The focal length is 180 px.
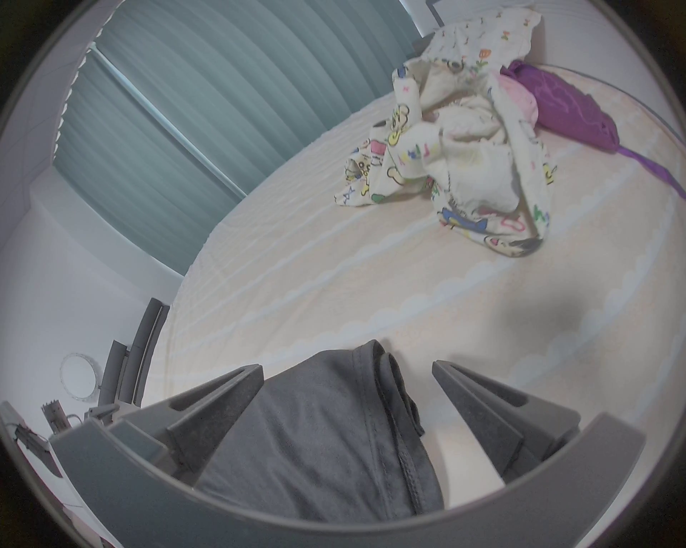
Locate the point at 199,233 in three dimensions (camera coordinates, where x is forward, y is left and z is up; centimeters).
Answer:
(160.5, 147.7, 42.1)

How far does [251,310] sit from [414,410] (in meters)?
0.258

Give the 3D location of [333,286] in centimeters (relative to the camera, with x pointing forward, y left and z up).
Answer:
(19.9, 0.9, -1.3)

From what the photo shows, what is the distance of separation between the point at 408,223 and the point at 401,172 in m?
0.054

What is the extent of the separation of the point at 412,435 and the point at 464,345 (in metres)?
0.065

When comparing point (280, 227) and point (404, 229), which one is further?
point (280, 227)

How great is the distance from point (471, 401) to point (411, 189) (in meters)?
0.204

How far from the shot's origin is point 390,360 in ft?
0.406

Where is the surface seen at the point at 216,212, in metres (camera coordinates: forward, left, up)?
(1.470, 1.168, 0.576)

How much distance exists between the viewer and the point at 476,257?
12.9cm

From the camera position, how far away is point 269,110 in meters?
0.957

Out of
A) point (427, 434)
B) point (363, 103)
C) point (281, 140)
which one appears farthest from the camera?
point (281, 140)

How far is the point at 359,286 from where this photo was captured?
0.181 m

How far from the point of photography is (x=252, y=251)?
41.0cm

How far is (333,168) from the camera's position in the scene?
0.415 metres

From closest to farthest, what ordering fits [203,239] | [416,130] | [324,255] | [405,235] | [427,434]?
1. [427,434]
2. [416,130]
3. [405,235]
4. [324,255]
5. [203,239]

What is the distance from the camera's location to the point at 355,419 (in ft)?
0.329

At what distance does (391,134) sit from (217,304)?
17.71 inches

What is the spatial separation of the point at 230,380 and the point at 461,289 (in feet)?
0.505

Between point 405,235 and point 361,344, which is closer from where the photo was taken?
point 361,344

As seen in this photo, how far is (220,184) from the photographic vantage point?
4.227 feet

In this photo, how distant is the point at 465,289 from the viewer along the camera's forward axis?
12.3 centimetres

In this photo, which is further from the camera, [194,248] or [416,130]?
[194,248]
